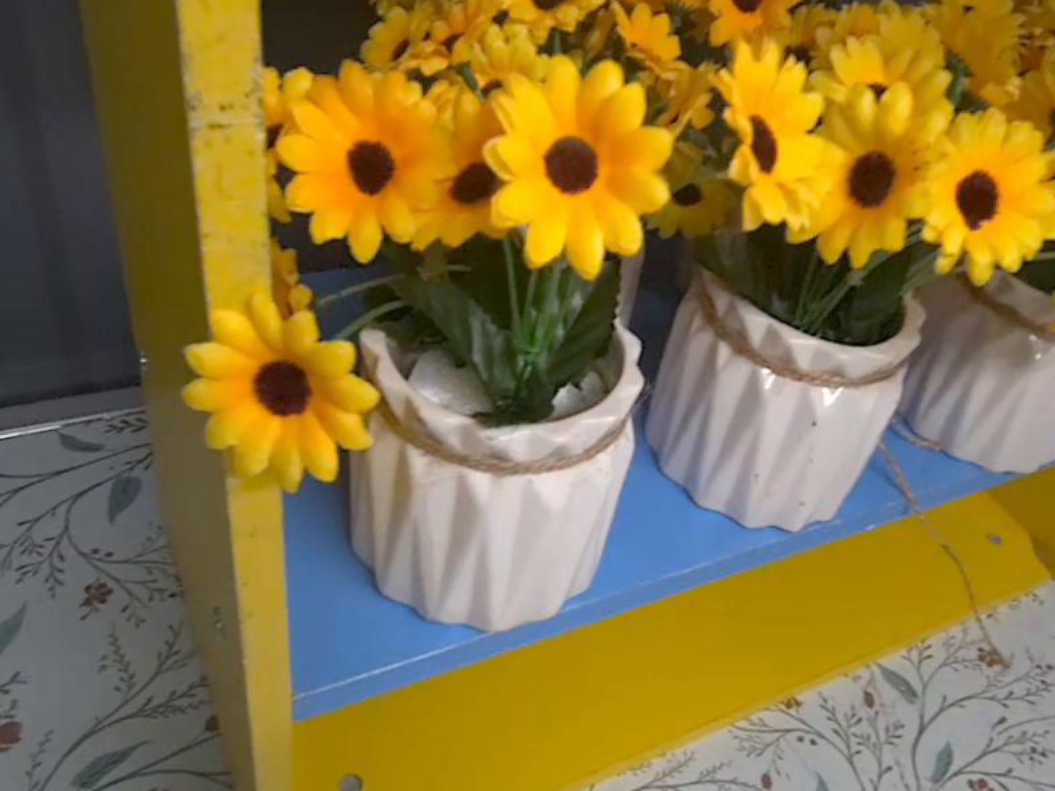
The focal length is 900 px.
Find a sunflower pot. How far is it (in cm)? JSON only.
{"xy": [773, 404], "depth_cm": 31.8}
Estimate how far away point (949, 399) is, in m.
0.400
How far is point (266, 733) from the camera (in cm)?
26.6
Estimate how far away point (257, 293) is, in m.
0.172
